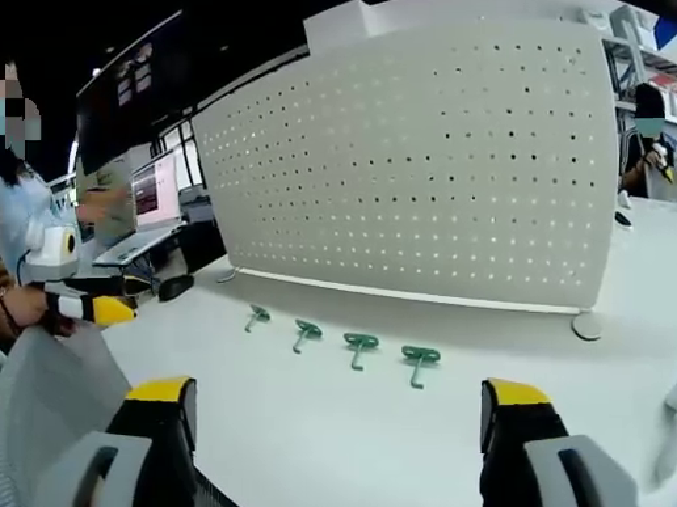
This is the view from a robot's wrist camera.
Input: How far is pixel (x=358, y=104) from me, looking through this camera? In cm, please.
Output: 32.1 cm
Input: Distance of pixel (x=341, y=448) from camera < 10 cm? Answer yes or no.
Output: No
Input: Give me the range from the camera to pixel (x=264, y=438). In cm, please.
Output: 22.3 cm
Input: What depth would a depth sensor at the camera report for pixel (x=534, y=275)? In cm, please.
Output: 29.3 cm
